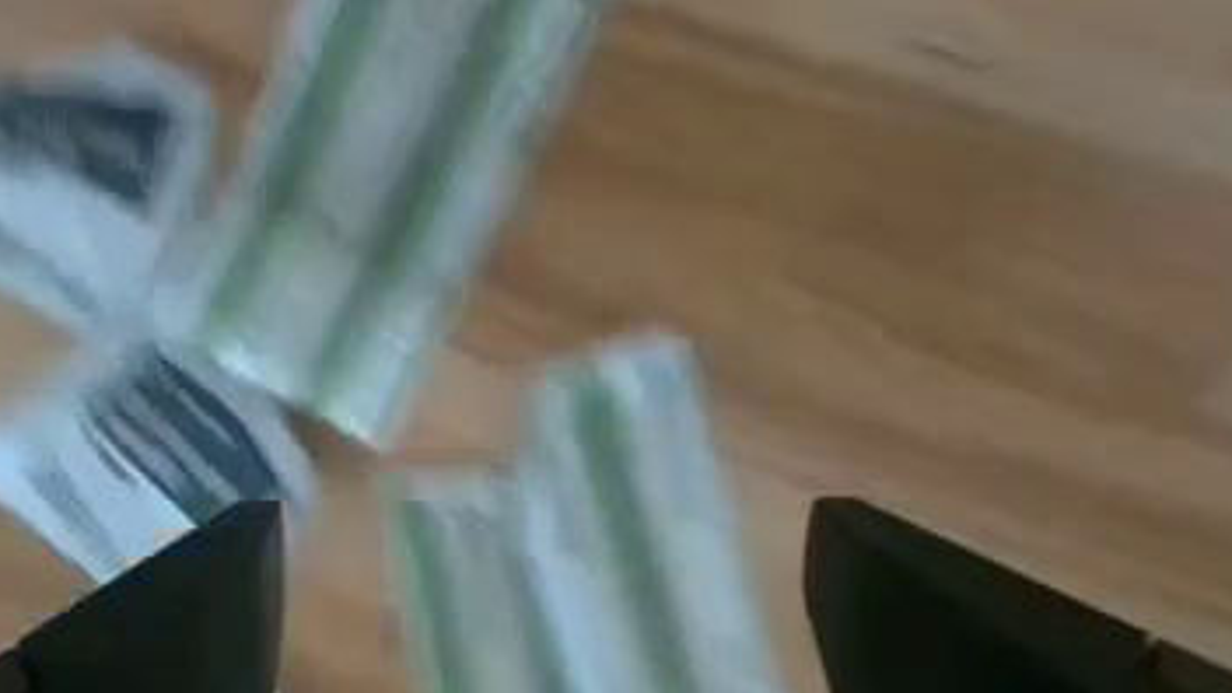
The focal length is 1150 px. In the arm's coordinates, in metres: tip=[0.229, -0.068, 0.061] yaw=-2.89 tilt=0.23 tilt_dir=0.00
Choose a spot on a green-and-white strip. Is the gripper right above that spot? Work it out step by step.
Green-and-white strip: at (379, 134)
Spot straight below the gripper: (633, 334)
Offset right in the picture ≈ -0.040 m
Offset up in the picture ≈ 0.030 m
Picture right, in the arm's axes = (cos(yaw), sin(yaw)) = (cos(-2.89), sin(-2.89)) = (-0.969, -0.249)
Picture up, in the arm's axes = (-sin(yaw), cos(yaw)) = (0.249, -0.969)
Move = offset right × picture right + offset up × picture up = -0.040 × (-0.969, -0.249) + 0.030 × (0.249, -0.969) = (0.046, -0.019) m
New position = tip + move = (0.229, -0.068) + (0.046, -0.019) = (0.275, -0.087) m
Length of the move = √(0.046² + (-0.019)²) = 0.050 m
Lined up (within 0.02 m)? 0.050 ≥ 0.02, so no
